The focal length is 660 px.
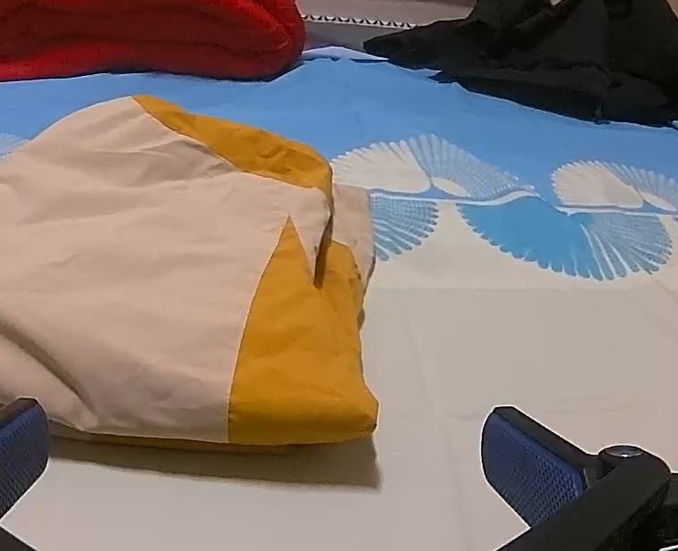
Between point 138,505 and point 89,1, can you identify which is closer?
point 138,505

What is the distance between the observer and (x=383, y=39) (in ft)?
4.313

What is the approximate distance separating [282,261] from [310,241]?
42 mm

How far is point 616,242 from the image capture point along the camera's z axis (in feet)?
2.329

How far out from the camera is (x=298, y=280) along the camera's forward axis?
473mm

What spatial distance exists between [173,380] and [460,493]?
19.0cm

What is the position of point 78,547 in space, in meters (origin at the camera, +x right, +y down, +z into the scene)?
(-0.142, 0.155, 0.331)

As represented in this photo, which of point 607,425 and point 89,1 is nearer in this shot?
point 607,425

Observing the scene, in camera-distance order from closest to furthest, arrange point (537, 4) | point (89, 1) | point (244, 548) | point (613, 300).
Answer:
point (244, 548)
point (613, 300)
point (89, 1)
point (537, 4)

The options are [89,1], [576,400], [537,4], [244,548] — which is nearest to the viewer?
[244,548]

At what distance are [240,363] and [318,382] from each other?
1.87 inches

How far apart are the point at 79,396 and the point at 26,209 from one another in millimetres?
190

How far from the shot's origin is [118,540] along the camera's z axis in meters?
0.341

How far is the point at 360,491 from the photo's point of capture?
1.295ft

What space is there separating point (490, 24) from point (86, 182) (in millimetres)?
971

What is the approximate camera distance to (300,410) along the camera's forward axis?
0.376 meters

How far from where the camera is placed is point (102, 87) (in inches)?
40.53

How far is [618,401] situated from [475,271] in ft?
0.664

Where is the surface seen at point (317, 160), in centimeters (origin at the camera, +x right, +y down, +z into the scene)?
(-2.0, -10.9, 62.4)

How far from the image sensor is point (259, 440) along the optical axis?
38.2 cm

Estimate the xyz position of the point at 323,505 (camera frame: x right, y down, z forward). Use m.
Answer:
(-0.007, 0.137, 0.381)

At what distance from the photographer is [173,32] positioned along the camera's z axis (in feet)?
3.457

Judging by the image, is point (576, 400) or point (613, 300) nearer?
point (576, 400)
